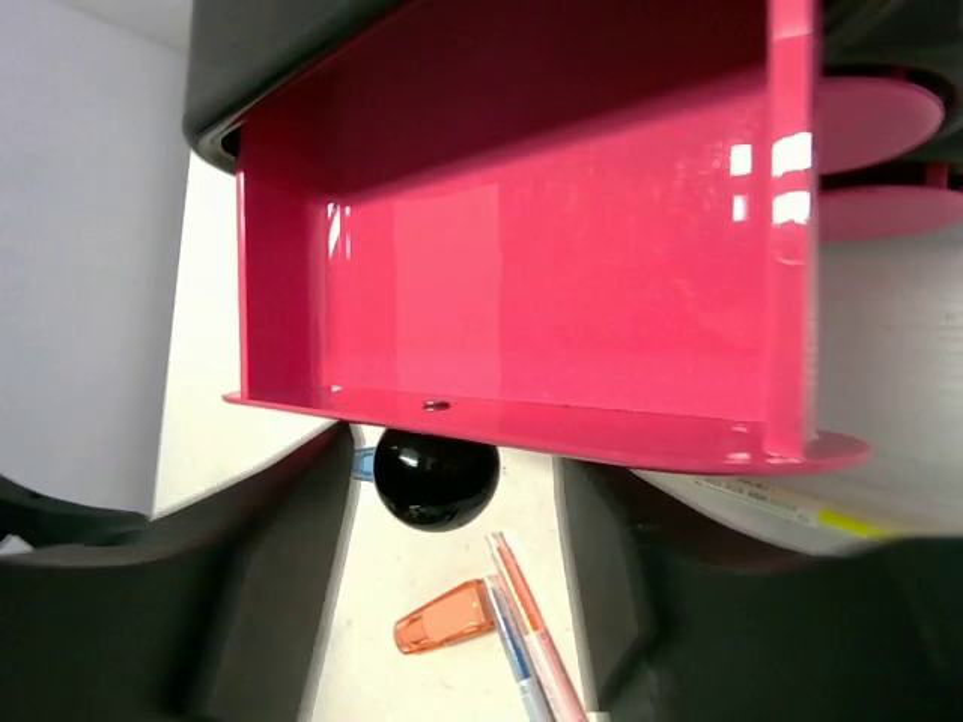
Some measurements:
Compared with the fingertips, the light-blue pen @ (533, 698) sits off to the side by 3.2 cm right.
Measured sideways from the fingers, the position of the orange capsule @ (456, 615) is 0.8 cm left.
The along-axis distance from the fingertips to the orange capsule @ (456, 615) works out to 1.7 cm.
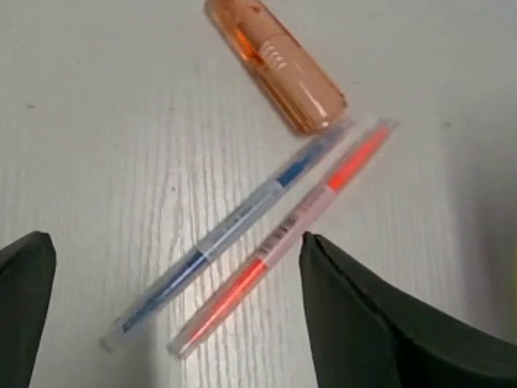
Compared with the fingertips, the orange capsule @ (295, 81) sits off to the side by 5.0 cm right.
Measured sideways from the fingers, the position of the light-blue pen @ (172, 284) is 0.6 cm left.
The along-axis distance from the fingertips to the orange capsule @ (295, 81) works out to 12.5 cm.
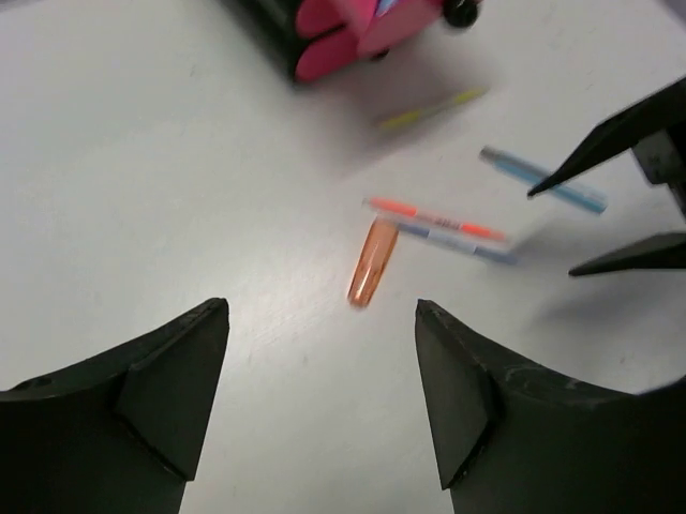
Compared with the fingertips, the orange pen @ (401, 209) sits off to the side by 7.0 cm right.
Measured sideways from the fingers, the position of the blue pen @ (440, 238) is 10.8 cm right.
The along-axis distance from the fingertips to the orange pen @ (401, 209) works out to 22.7 cm.
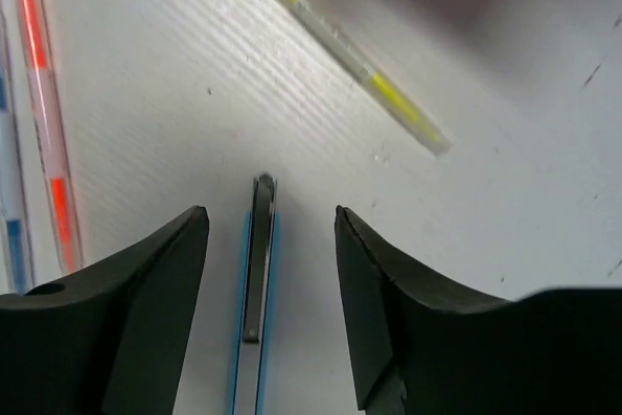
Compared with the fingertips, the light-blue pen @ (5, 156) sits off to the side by 12.1 cm left.
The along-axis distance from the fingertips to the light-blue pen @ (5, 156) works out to 3.8 cm.
